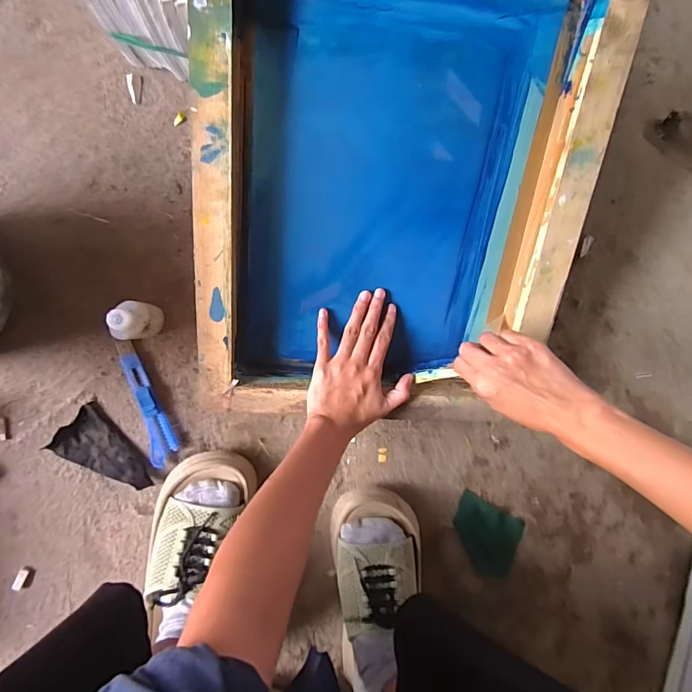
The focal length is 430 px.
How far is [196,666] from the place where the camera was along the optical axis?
216 mm

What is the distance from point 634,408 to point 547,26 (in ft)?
1.492

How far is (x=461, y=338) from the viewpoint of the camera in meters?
0.510

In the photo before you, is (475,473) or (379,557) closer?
(379,557)

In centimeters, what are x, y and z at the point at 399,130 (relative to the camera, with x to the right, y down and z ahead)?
(4.9, -20.8, 40.3)

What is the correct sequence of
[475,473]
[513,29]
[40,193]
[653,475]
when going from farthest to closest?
[475,473]
[40,193]
[513,29]
[653,475]

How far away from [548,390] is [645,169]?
37.1 centimetres

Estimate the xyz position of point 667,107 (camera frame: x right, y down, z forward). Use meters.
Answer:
(0.407, -0.308, 0.557)

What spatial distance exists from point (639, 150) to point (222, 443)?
0.627 metres

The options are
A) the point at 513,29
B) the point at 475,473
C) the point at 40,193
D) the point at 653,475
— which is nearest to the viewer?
the point at 653,475

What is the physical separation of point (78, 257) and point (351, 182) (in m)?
0.319

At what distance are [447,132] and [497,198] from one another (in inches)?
3.37

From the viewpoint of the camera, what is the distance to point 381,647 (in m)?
0.460

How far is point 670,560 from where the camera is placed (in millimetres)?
607

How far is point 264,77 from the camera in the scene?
1.223 ft

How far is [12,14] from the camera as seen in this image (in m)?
0.443

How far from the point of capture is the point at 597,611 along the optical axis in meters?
0.599

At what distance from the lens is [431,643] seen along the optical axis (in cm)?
38.0

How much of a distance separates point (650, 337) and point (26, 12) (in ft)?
2.758

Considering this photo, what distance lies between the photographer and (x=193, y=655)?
22.1 cm

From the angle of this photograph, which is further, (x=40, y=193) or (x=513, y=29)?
(x=40, y=193)

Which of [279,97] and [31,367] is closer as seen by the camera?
[279,97]

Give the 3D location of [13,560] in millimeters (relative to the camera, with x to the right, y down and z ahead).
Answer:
(-381, 241, 491)
